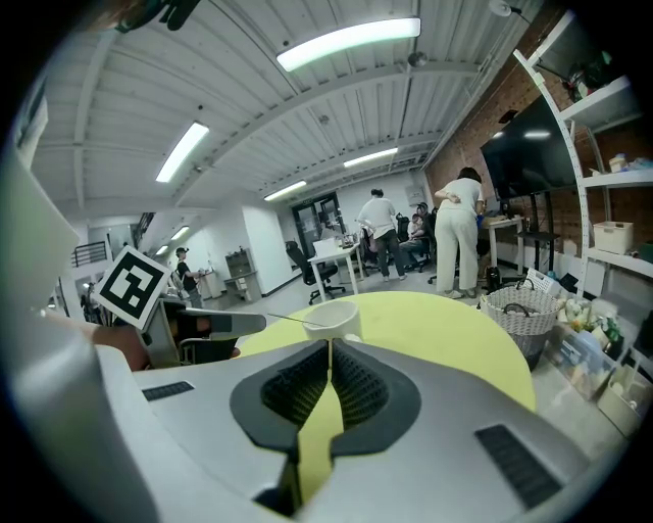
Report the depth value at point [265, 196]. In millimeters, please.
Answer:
4111 mm
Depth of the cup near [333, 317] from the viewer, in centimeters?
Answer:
30.7 cm
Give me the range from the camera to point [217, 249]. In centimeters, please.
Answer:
418.9 cm
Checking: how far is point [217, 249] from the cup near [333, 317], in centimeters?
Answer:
522.3 cm
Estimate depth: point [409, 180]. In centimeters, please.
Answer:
481.5 cm
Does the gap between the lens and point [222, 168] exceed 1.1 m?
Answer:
yes
